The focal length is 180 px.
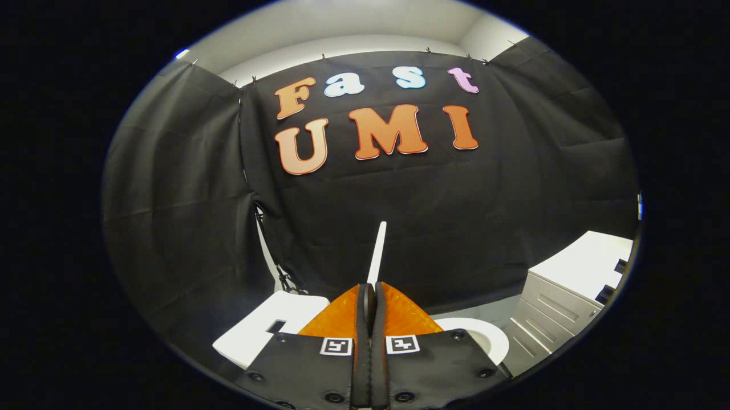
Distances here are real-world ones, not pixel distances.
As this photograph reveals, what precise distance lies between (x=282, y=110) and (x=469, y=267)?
1.580 m

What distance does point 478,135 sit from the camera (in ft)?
2.642

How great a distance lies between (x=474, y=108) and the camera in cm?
77.5

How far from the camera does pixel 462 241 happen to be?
911mm

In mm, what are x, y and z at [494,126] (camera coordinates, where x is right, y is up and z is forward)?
(722, 540, 782)

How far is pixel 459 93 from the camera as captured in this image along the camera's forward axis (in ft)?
2.509

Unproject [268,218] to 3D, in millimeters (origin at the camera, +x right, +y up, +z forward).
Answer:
(-665, -88, 1074)

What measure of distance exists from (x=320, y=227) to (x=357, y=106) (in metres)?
0.794

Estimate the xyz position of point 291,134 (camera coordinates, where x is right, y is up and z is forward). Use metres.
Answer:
(-0.448, 0.476, 0.903)

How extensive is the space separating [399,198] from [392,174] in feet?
0.460

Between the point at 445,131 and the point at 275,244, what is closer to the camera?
the point at 445,131

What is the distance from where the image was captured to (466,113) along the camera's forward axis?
0.785m

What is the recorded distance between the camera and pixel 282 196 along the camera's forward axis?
3.368 ft

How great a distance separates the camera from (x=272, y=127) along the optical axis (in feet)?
2.950

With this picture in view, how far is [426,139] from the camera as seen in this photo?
2.747ft

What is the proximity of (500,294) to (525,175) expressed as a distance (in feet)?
3.357

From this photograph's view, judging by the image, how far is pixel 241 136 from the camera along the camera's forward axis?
2.890ft

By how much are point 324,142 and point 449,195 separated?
71.9 cm

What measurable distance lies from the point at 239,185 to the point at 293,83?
0.825m
